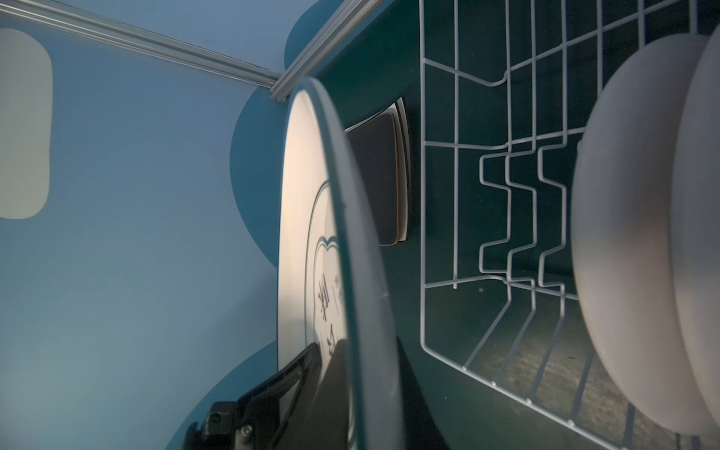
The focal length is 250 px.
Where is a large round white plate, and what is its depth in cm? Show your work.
Position in the image: (623, 169)
Edge pixels: (637, 52), (645, 413)
Size in the image = sqrt((645 - 637)^2 + (413 - 52)^2) = 361 px
Physical size: about 16.0 cm
Depth = focal length * physical size / size in the image = 250 * 16.0 / 361 = 11.1 cm
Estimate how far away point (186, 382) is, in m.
0.592
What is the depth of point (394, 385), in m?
0.068
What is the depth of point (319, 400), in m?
0.064
